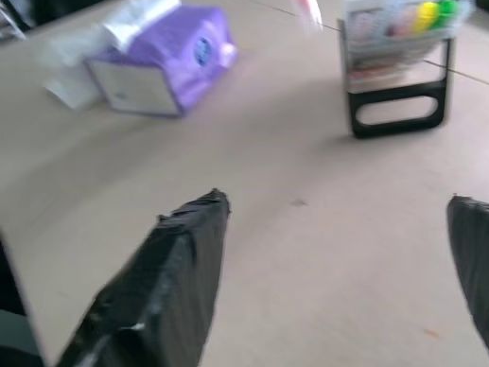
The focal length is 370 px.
Query: Ignore everything else; how wide is the purple tissue pack?
Result: 8.4 centimetres
Query: Give an estimate of the overall length of the purple tissue pack.
Result: 14.1 centimetres
Query: Please compute the straight-line distance between the holder seen at column 436, row 90 and the purple tissue pack seen at column 168, row 66.
Result: 21.8 centimetres
